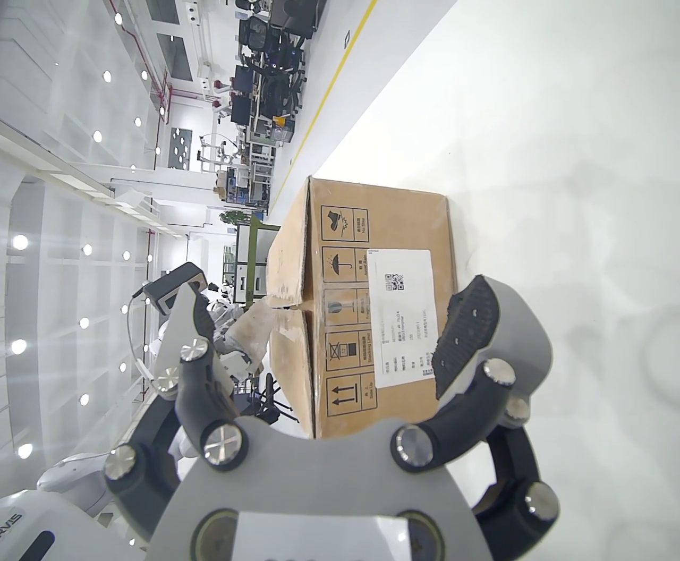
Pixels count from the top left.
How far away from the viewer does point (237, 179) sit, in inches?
I'd estimate 207.1 in.

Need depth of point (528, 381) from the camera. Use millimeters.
71 mm.

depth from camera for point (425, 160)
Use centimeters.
The depth is 31.5 cm.

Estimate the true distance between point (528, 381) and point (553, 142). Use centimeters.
Estimated: 20.3 cm.

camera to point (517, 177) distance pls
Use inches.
The camera is 8.2 in from point (517, 177).

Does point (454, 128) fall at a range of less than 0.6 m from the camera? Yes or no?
yes

